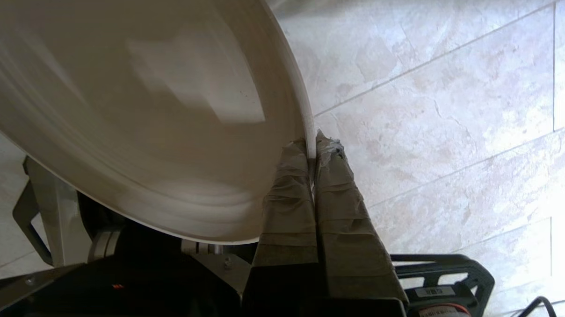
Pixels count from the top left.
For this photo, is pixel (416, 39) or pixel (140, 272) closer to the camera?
pixel (140, 272)

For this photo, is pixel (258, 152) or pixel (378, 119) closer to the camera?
pixel (258, 152)

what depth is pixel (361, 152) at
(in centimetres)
75.7 centimeters

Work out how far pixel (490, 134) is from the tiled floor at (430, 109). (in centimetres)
19.0 centimeters

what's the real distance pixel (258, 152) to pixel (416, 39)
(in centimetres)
59.0 centimeters

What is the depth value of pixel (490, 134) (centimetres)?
74.5 centimeters

